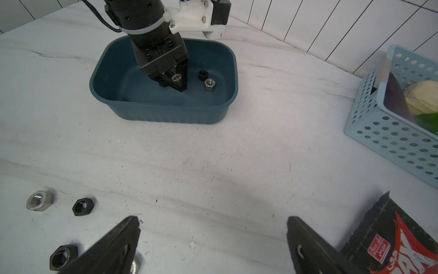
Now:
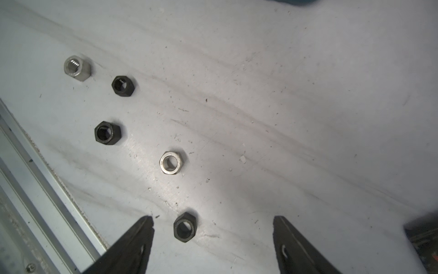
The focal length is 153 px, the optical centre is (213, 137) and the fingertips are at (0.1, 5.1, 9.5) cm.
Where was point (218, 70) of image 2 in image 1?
[163, 175]
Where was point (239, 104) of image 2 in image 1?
[182, 198]
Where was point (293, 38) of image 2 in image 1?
[212, 143]
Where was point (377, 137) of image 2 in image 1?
[281, 197]
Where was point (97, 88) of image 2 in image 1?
[57, 213]
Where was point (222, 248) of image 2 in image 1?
out of view
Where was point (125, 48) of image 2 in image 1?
[87, 174]
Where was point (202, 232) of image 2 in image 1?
out of view
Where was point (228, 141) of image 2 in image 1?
[178, 231]
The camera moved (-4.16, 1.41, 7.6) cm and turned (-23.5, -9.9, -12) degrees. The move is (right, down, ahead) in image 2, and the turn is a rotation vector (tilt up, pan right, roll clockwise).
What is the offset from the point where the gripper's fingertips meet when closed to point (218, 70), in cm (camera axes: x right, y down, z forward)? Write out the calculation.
Same point in image 1: (163, 175)
Lens distortion: small, but non-square pixels can throw off triangulation
Depth by eye ≈ 18.7 cm
Right of the camera ≈ 0.6 cm
Down from the camera ≈ -7.6 cm
Offset = (right, down, depth) − fingertips = (0.6, -7.6, 18.7) − (0.1, 5.1, 9.5) = (0.5, -12.7, 9.2) cm
Between the fingers? no
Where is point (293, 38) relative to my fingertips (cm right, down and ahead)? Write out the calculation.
Same point in image 1: (212, 143)
Lens distortion: small
Without the rotation = (212, 143) rotated by (23.5, 9.9, 12) degrees = (245, 80)
Parallax in x = 245 − 293 = -48 px
Pixels from centre = 245 − 213 = 32 px
Depth = (focal length × move right − pixels from centre × move ahead) ÷ parallax = (153 × (-4.16) − 32 × 7.6) ÷ (-48) = (-636.48 − 243.2) ÷ (-48) = -879.68 ÷ (-48) = 18.3 cm
Right of the camera ≈ 9.7 cm
Down from the camera ≈ -11.0 cm
Offset = (right, down, depth) − fingertips = (9.7, -11.0, 18.3) − (0.1, 5.1, 9.5) = (9.6, -16.1, 8.8) cm
Between the fingers? no
